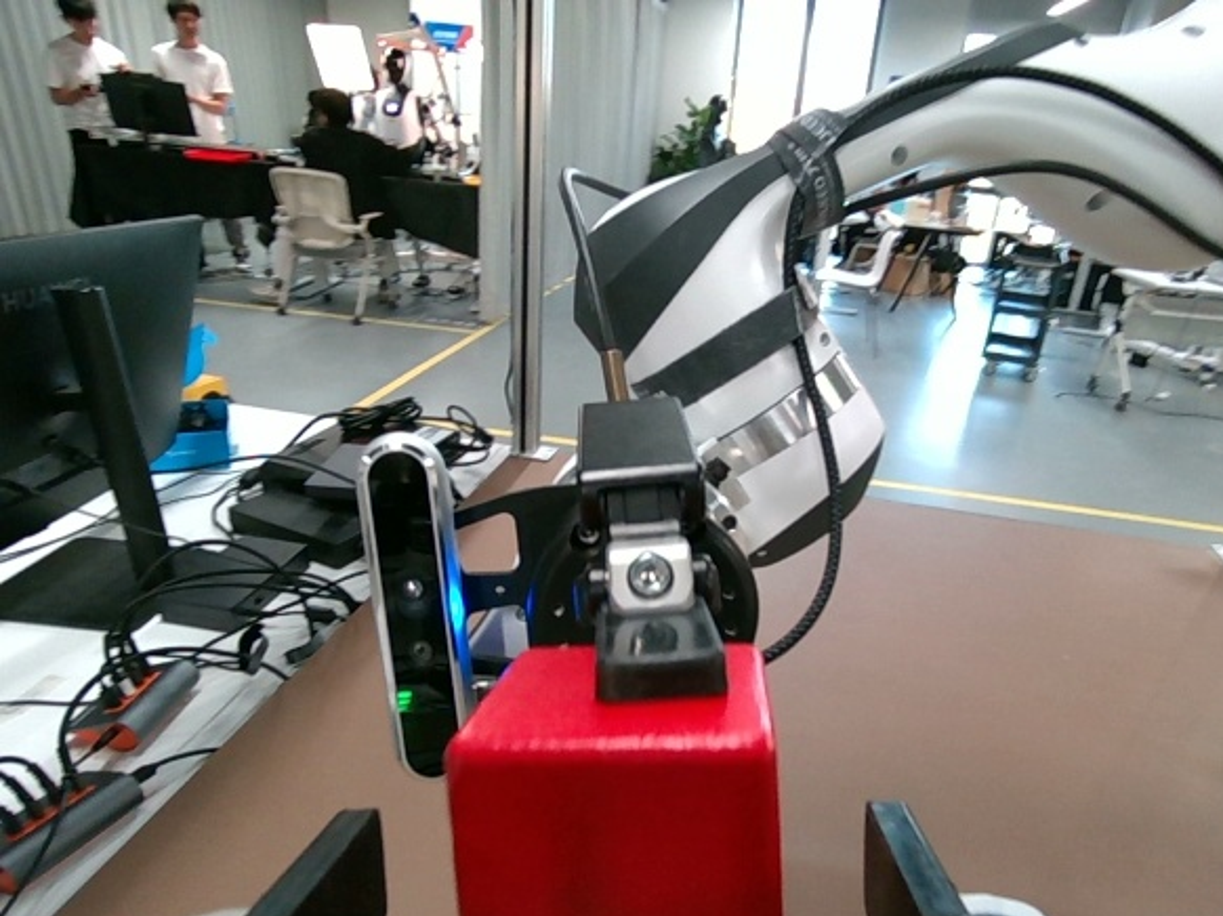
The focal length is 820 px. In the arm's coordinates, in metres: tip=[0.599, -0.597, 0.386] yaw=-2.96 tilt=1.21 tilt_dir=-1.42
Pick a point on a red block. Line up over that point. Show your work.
Red block: pixel (616, 830)
Where the gripper would land: (628, 821)
Offset right in the picture ≈ -0.002 m
Offset up in the picture ≈ -0.019 m
Picture right, in the arm's axes = (cos(yaw), sin(yaw)) = (cos(-2.96), sin(-2.96)) = (-0.984, -0.181)
Picture up, in the arm's axes = (-sin(yaw), cos(yaw)) = (0.181, -0.984)
Move = offset right × picture right + offset up × picture up = -0.002 × (-0.984, -0.181) + (-0.019) × (0.181, -0.984) = (-0.001, 0.019) m
New position = tip + move = (0.599, -0.597) + (-0.001, 0.019) = (0.598, -0.578) m
Distance to move = √((-0.001)² + 0.019²) = 0.019 m
Lined up before the move (within 0.02 m)? 0.019 < 0.02, so yes
